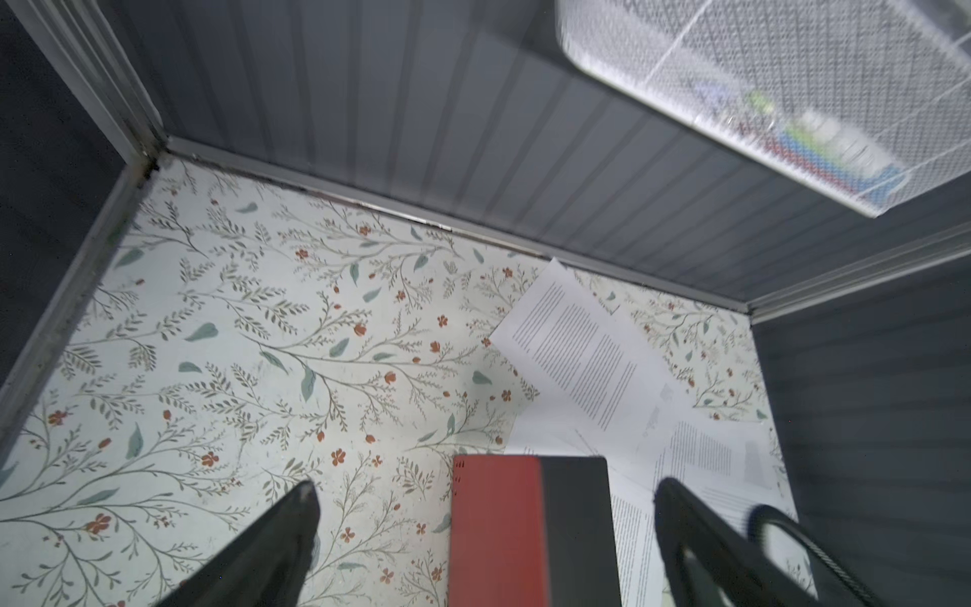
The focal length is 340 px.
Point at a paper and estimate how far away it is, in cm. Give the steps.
Location: (608, 388)
Opposite edges: (511, 310), (667, 441)
Size in the image = sqrt((667 - 511)**2 + (441 - 310)**2) = 204 px
Physical size ~ 34.3 cm
Distance = focal length * physical size / size in the image = 340 * 34.3 / 204 = 57.2 cm
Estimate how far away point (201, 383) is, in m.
0.384
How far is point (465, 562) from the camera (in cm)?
36.6
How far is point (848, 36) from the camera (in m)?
0.263
